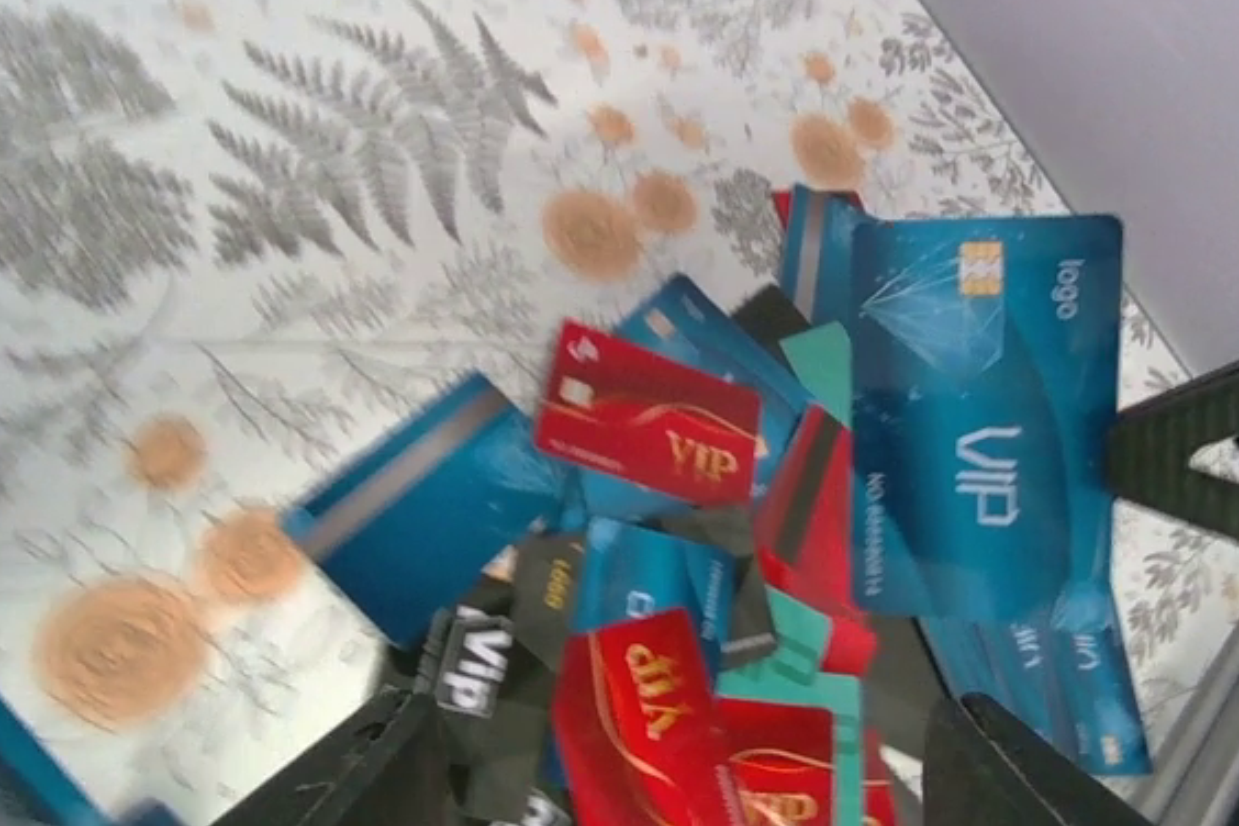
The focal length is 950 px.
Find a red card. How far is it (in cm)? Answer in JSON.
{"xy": [642, 420], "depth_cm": 34.7}
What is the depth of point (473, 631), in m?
0.293
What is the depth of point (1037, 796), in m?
0.069
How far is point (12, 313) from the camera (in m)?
0.270
